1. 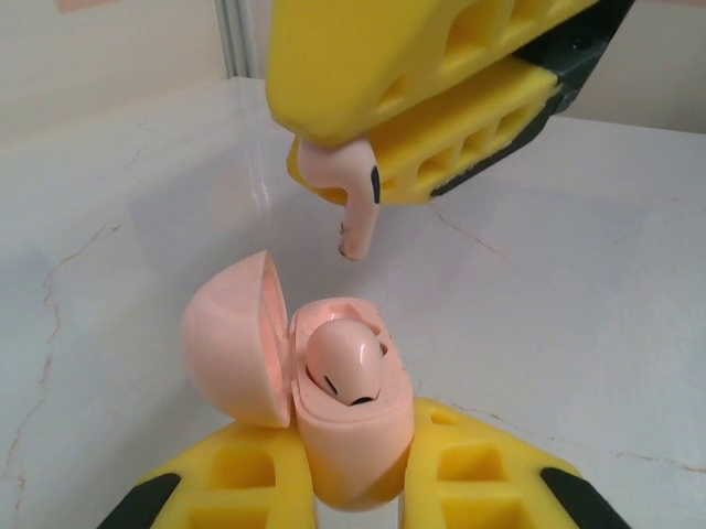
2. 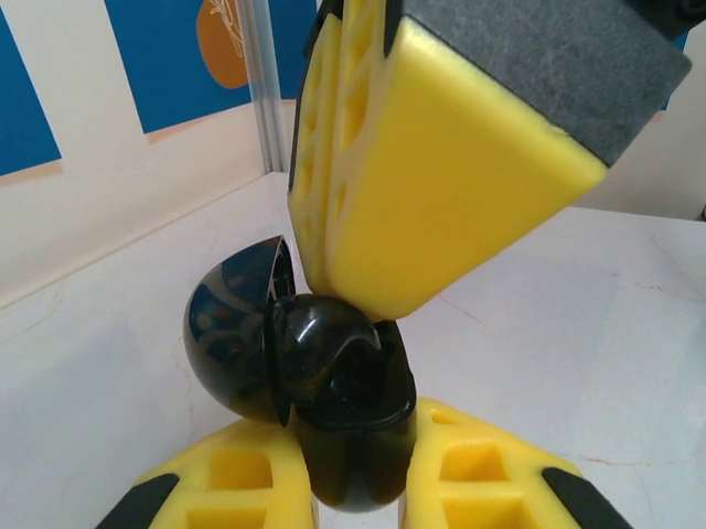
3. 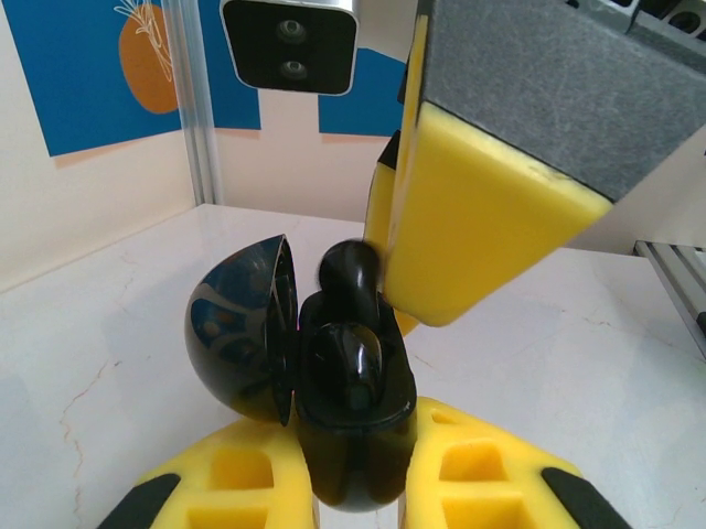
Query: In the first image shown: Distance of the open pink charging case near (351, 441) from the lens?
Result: 66 millimetres
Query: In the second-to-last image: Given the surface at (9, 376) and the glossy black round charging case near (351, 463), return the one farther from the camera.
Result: the surface at (9, 376)
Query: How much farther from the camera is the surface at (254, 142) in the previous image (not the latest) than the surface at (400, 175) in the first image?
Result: 755 millimetres
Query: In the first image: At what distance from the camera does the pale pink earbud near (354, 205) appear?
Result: 82 millimetres
